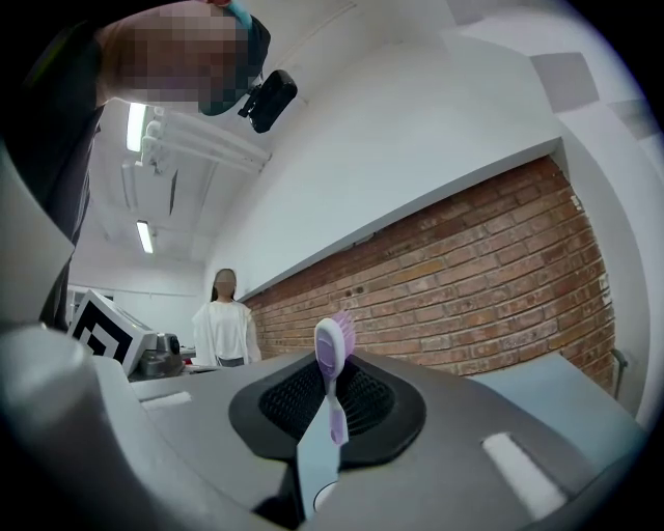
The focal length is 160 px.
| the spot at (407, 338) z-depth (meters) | 0.561 |
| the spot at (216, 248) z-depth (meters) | 2.635 |
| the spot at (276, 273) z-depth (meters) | 1.001 |
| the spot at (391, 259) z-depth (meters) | 0.651 |
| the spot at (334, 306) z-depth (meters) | 0.826 |
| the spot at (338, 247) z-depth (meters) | 0.757 |
